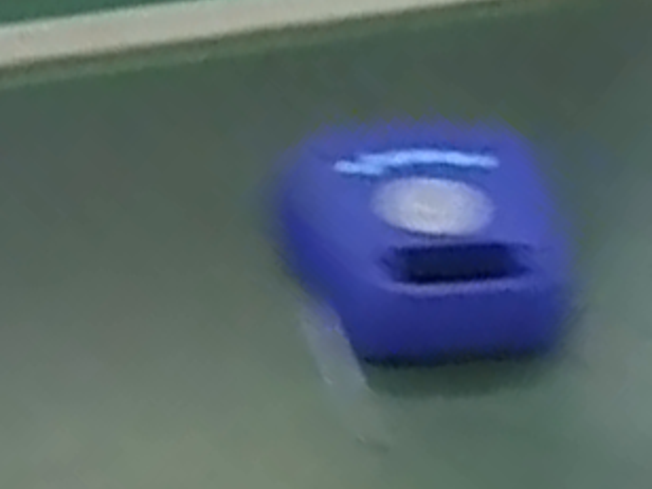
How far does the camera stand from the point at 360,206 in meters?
0.947

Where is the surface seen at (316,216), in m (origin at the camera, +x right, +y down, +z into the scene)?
(-0.006, -0.017, 0.964)

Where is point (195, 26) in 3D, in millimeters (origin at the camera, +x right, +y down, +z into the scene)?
(-93, -155, 1134)

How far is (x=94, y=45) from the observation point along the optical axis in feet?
3.660

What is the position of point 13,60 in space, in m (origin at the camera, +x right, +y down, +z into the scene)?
(-0.216, -0.128, 1.096)

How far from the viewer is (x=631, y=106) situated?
1.271 meters

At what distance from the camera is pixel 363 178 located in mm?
959

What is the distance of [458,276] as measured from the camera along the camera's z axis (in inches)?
34.47

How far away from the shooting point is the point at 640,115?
1.274m

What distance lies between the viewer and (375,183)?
0.957 meters

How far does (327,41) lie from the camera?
1117mm

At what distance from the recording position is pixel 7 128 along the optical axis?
3.434 feet
